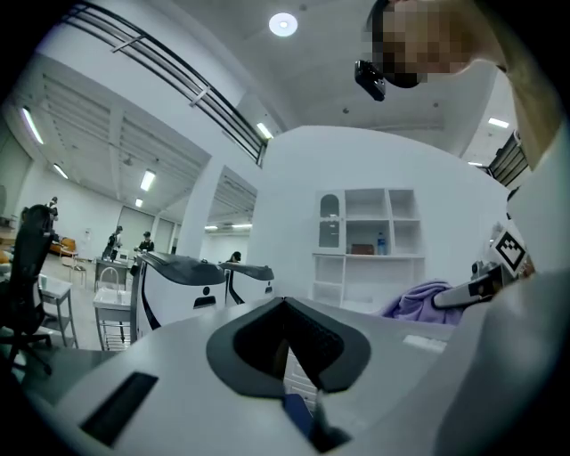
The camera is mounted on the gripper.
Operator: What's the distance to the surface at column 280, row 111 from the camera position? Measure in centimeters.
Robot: Somewhere near 307.4 centimeters.
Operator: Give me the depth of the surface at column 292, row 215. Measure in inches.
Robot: Somewhere near 72.3 inches.
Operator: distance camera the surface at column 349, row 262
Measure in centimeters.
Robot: Approximately 131.6 centimeters.
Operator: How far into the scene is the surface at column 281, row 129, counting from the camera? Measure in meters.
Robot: The surface at column 281, row 129 sits about 3.526 meters away.
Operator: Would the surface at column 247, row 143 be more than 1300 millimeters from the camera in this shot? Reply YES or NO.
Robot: YES.
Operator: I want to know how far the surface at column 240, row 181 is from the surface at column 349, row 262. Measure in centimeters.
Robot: Best guess: 197.1 centimeters.
